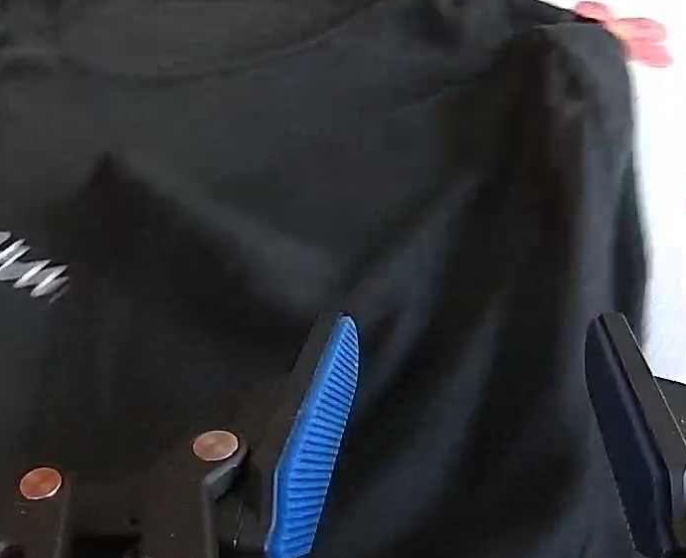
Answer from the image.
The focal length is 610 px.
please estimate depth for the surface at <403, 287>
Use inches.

6.5in

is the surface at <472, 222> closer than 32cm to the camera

yes

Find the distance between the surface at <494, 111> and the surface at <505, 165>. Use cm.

2.6cm

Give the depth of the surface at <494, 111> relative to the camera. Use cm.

19.7cm

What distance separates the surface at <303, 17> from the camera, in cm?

25.7cm

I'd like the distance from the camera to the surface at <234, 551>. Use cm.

7.2cm

